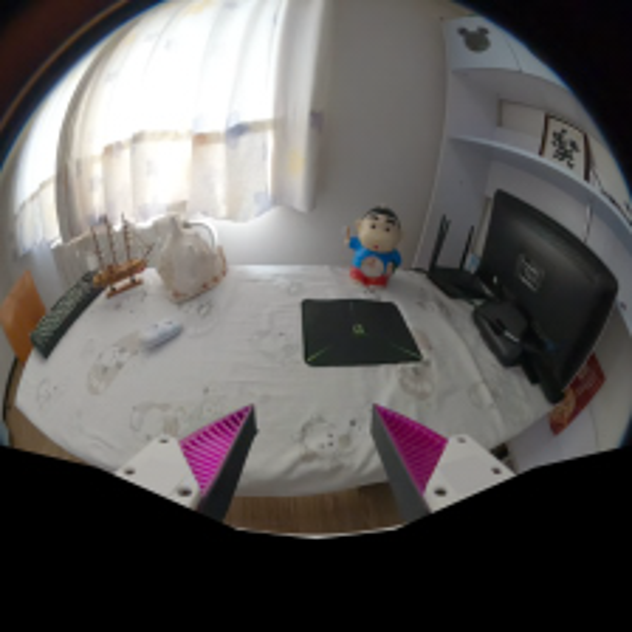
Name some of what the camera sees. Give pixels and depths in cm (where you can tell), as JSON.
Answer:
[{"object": "monitor", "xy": [537, 283]}, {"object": "table", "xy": [269, 382], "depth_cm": 41.5}, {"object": "pale bag", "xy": [190, 260], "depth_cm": 51.7}, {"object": "black mat", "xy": [362, 334], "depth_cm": 53.6}, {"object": "doll", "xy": [373, 249], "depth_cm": 60.1}]

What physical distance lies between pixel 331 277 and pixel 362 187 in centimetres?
40.3

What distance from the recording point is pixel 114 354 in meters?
0.386

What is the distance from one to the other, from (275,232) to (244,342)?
1.882 feet

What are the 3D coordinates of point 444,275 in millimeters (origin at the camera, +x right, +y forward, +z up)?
(437, 756, 136)

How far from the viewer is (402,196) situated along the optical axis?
84.3cm

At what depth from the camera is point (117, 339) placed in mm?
416

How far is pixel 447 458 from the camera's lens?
8.1 cm

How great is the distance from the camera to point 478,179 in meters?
0.746

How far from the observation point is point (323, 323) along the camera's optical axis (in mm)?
551

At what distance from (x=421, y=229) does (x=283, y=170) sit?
610 millimetres

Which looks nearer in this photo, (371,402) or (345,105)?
(371,402)

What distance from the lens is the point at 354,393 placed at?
416mm

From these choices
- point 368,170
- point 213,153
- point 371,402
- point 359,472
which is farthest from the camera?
point 368,170

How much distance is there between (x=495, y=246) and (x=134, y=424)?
0.974 metres

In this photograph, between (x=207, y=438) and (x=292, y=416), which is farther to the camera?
(x=292, y=416)

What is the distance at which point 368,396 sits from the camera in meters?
0.414

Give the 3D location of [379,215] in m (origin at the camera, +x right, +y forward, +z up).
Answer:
(0.159, 0.571, 0.248)
